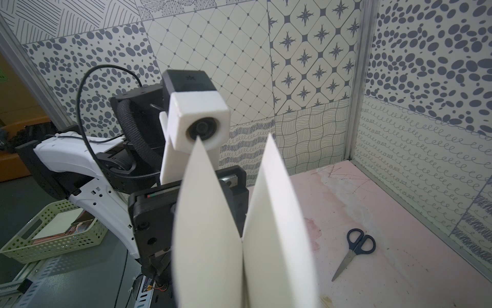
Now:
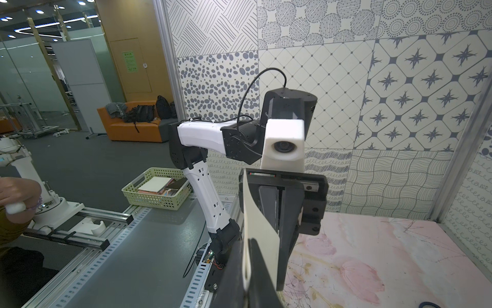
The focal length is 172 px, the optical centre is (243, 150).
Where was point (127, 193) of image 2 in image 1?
[12, 253]
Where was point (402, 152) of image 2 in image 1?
[314, 108]
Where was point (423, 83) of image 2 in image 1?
[316, 39]
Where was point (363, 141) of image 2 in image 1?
[281, 106]
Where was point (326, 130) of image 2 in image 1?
[245, 102]
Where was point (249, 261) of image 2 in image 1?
moved
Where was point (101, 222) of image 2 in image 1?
out of view
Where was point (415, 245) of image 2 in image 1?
[337, 185]
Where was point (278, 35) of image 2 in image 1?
[162, 0]
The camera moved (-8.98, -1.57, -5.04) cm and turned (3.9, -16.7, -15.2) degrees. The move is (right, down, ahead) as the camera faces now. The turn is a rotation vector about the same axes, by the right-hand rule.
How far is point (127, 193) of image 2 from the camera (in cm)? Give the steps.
Match in image 1: (12, 253)
Lens distortion: small, but non-square pixels can throw off triangulation
Depth ≈ 83.3 cm
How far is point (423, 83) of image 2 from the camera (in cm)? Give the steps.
Match in image 1: (316, 39)
Lens distortion: small, but non-square pixels can throw off triangulation
Depth ≈ 53.9 cm
